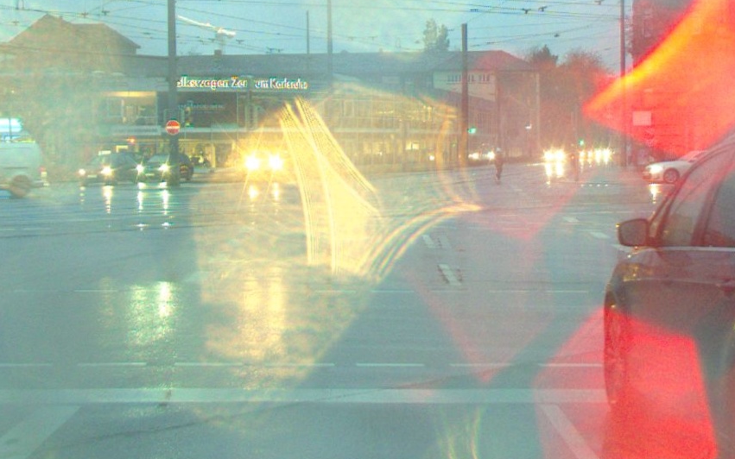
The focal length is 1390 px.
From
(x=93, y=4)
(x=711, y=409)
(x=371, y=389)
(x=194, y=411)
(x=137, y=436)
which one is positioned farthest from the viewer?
(x=93, y=4)

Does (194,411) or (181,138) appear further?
(181,138)

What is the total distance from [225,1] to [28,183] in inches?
583

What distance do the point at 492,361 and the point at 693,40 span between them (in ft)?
14.4

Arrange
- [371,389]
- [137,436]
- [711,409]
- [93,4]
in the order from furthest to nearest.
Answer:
1. [93,4]
2. [371,389]
3. [137,436]
4. [711,409]

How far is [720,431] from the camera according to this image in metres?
5.28

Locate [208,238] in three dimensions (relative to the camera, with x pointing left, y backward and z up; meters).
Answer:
(6.90, -60.28, -0.39)

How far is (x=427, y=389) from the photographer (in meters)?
9.44

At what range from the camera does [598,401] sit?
9229mm

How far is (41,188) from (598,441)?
43.1m

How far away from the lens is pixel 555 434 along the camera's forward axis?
801 cm

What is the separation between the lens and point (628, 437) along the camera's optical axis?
8.11 m

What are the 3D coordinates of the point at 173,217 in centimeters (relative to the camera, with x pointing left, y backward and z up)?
(842, -6017, 47)

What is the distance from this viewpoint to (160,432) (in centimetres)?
788

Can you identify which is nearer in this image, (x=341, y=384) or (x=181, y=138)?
(x=341, y=384)

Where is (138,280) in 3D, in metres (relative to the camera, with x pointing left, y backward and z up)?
(9.90, -60.01, -2.13)

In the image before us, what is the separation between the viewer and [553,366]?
10663mm

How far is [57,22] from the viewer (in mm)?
58890

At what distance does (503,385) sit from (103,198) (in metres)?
51.4

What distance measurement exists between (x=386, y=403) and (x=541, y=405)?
0.99m

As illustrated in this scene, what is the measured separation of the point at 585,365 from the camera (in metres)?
10.7

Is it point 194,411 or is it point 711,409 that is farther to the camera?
point 194,411

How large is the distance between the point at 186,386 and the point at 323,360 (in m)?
1.39
